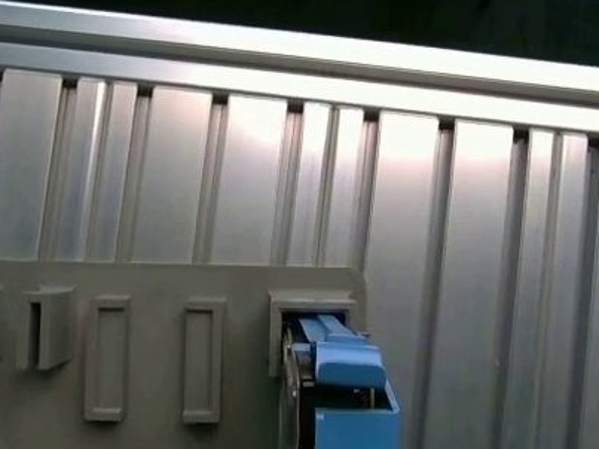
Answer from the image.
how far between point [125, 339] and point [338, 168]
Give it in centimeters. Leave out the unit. 13.6
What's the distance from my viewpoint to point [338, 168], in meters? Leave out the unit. 0.304
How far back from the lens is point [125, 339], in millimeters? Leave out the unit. 285
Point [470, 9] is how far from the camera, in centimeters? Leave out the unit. 114.2
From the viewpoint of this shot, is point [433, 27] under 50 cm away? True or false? false
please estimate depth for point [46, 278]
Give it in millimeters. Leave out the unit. 290
